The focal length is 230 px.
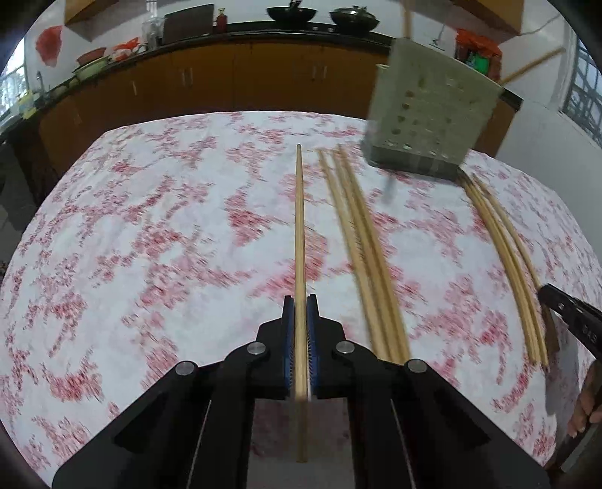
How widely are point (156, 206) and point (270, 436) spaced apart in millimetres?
190

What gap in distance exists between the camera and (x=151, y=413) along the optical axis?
41 millimetres

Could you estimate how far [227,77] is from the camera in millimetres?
1016

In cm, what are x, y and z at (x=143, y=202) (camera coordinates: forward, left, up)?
(17.4, 14.2, 3.8)

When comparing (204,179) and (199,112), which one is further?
(199,112)

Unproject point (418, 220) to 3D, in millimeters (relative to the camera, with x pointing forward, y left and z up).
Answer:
(186, -104, 21)

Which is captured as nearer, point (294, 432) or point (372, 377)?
point (372, 377)

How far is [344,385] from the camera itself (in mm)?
61

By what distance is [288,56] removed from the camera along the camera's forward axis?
3.110 ft

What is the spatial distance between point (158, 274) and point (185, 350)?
5.6 cm

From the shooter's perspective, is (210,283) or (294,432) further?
(210,283)

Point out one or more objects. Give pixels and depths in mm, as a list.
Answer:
- floral desk (151, 226): 158 mm
- perforated grey-green holder (429, 113): 177 mm

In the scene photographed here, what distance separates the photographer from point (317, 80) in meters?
1.066

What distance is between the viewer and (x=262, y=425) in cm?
8.9

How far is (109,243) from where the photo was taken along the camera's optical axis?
0.471ft

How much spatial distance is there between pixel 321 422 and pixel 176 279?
0.121 metres

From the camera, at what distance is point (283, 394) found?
0.061 m

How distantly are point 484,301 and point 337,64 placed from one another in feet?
4.372
